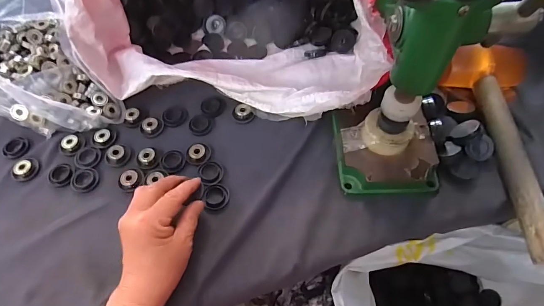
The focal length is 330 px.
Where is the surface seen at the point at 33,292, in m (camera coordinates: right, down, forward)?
(-0.266, 0.155, 0.361)

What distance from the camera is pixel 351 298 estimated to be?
424 mm

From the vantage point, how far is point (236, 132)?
0.463 metres

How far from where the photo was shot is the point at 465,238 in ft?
1.860

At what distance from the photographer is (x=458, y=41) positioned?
278 millimetres

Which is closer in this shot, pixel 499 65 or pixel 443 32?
pixel 443 32

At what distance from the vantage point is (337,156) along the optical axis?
1.399 ft

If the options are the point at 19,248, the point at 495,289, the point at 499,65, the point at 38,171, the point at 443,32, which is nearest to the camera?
the point at 443,32

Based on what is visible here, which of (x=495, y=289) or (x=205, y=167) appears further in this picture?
(x=495, y=289)

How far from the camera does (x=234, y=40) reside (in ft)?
1.797

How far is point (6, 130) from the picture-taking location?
1.535 ft

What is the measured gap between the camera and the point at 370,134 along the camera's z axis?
395 mm

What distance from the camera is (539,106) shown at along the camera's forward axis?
470 mm

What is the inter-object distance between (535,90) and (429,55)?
33.0 cm

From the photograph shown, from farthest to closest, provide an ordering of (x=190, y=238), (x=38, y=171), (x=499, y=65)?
(x=499, y=65) → (x=38, y=171) → (x=190, y=238)

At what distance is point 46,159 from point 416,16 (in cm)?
47.4

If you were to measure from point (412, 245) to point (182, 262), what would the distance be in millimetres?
399

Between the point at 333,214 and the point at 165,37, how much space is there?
0.385m

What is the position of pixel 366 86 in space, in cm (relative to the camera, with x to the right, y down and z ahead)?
(11.1, -7.9, 39.5)

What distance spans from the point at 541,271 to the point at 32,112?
0.743m

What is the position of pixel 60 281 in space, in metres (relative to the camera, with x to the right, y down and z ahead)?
(-0.238, 0.145, 0.365)

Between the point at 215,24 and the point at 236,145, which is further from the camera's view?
the point at 215,24

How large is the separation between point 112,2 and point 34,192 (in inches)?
10.42
